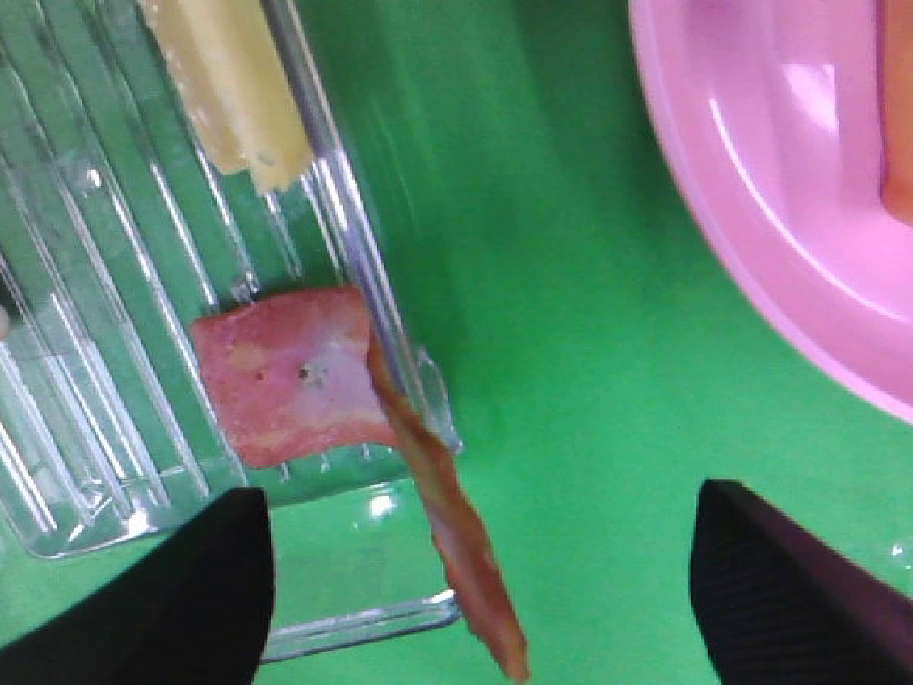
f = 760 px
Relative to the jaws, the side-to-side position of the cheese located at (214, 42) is 0.033 meters to the left.
